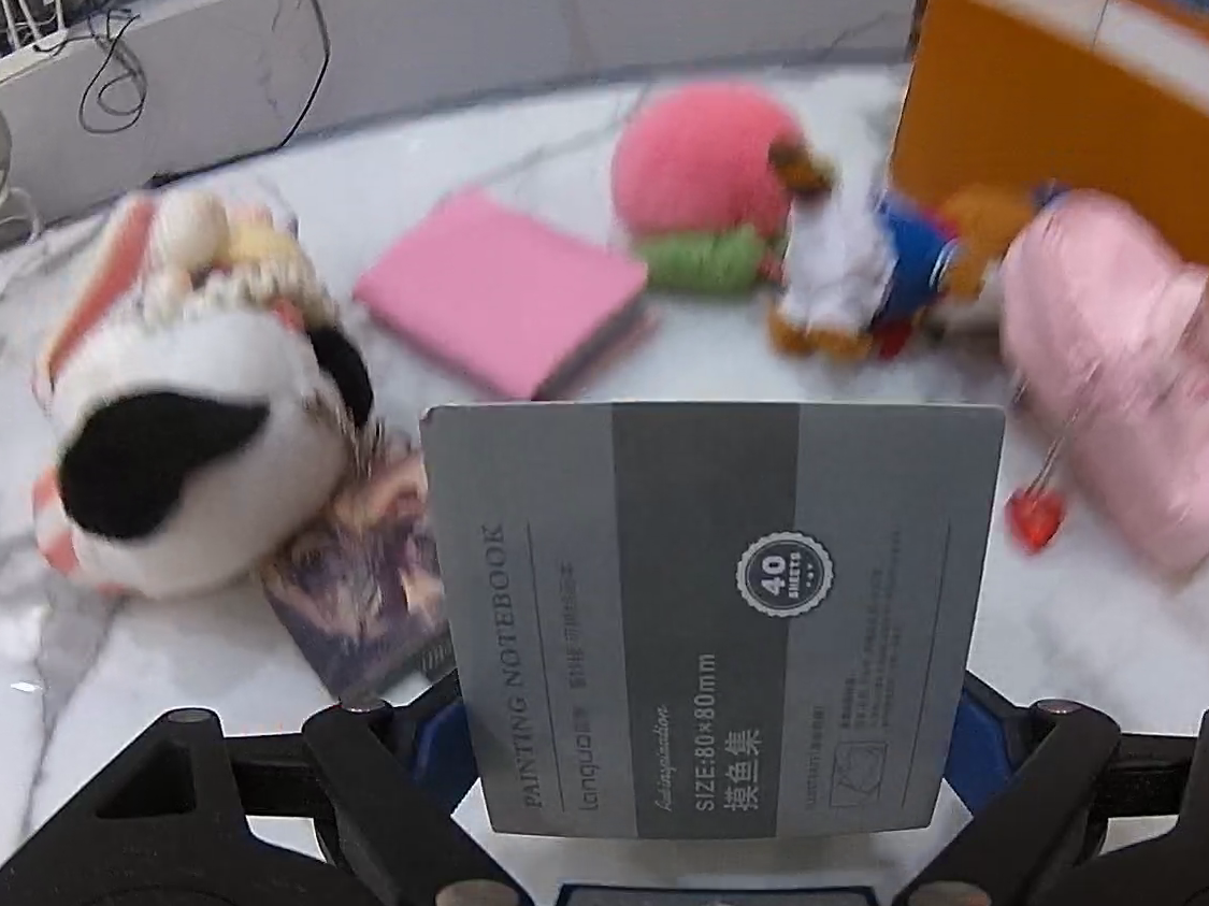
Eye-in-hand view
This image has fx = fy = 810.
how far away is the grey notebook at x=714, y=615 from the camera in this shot Roughly 10.9 cm
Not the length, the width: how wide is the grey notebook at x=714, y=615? Roughly 7.5 cm
